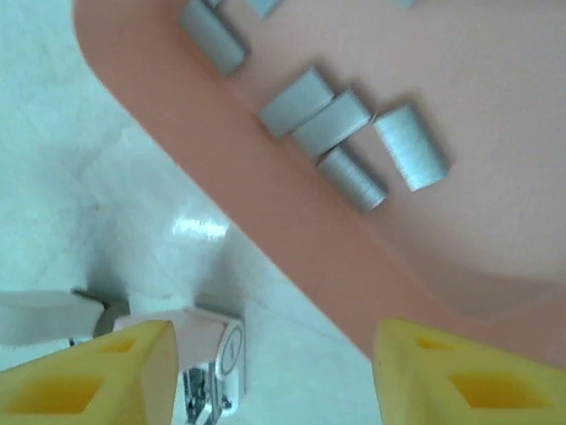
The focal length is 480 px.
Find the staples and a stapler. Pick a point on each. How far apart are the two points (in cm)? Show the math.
Staples: at (335, 125), depth ≈ 16.7 cm
Stapler: at (212, 358), depth ≈ 19.8 cm
Gap across the image ≈ 10.4 cm
Depth gap = 19.8 - 16.7 = 3.1 cm
Total distance = sqrt(gap across the image^2 + depth gap^2) = sqrt(10.4^2 + 3.1^2) = 10.9 cm
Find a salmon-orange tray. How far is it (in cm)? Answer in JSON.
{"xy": [516, 238], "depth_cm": 16.0}
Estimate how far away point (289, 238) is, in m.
0.154
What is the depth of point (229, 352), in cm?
21.0
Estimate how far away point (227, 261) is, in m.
0.211
